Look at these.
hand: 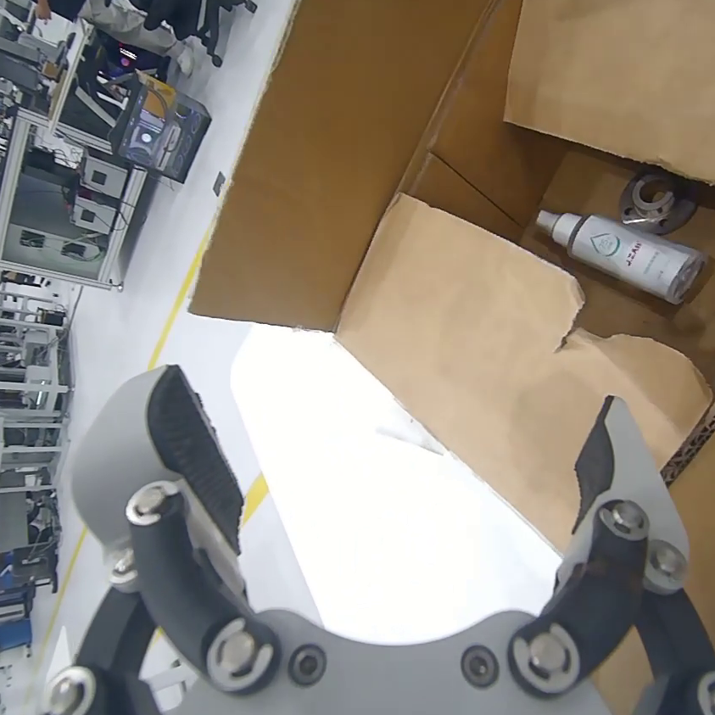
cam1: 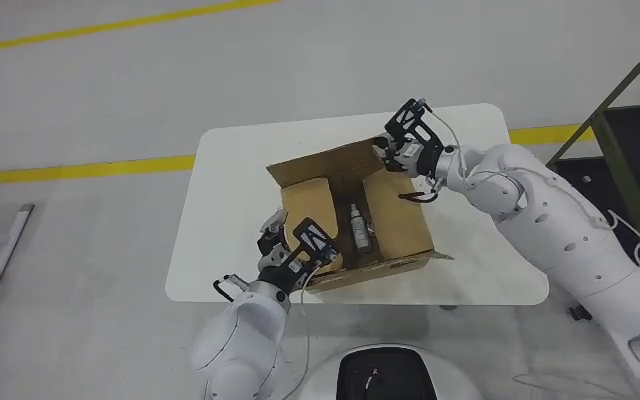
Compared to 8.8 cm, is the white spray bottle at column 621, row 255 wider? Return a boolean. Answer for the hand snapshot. False
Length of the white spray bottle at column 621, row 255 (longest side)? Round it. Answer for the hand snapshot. 14 cm.
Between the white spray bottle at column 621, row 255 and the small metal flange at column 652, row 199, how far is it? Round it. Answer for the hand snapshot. 6 cm.
